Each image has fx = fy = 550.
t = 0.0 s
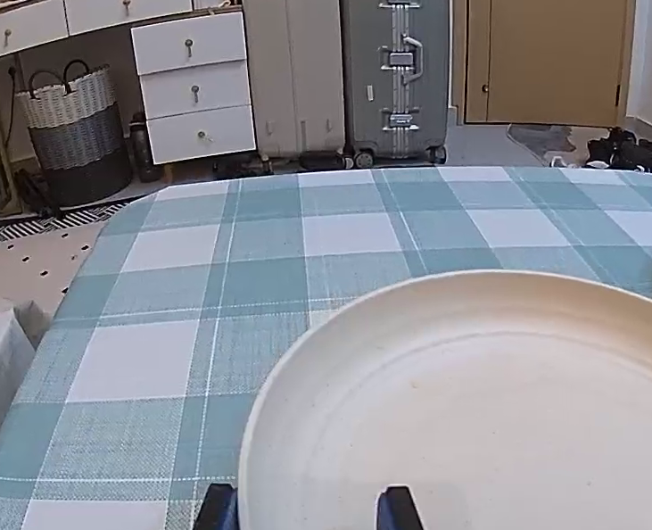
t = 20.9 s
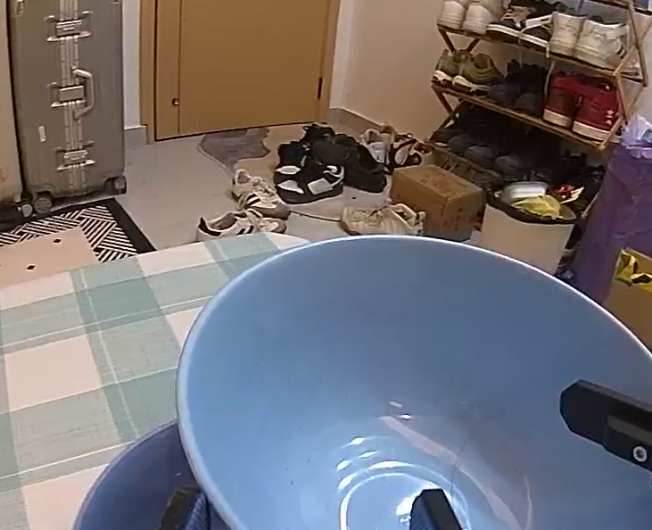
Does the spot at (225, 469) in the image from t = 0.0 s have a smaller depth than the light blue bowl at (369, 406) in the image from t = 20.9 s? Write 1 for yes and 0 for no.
0
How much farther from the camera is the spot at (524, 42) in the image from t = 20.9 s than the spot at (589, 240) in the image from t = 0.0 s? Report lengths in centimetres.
116.7 cm
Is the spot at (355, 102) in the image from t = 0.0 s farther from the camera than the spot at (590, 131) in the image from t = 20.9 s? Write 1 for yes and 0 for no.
1
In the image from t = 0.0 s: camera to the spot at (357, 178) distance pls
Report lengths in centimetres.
Approximately 63.9 cm
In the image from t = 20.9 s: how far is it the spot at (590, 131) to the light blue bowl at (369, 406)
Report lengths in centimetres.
Approximately 171.6 cm
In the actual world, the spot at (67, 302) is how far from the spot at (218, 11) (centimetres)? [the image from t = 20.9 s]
Approximately 229.2 cm
